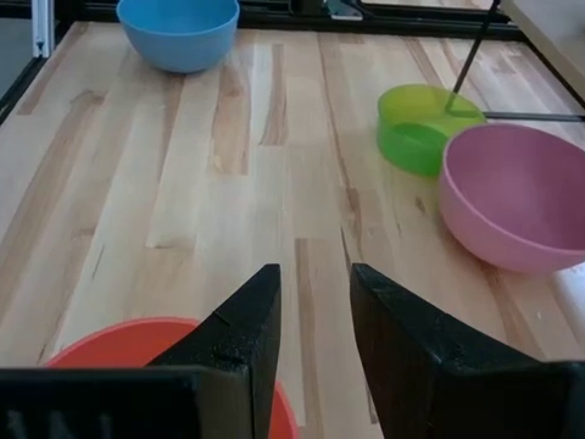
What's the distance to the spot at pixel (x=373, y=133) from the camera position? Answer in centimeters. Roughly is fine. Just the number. 47
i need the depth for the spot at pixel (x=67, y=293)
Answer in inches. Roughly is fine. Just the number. 12
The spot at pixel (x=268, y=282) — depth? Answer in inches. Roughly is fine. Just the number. 4
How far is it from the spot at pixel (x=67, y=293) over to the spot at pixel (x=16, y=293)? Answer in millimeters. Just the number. 38
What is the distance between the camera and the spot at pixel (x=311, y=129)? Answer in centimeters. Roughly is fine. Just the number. 46
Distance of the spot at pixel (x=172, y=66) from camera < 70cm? Yes.
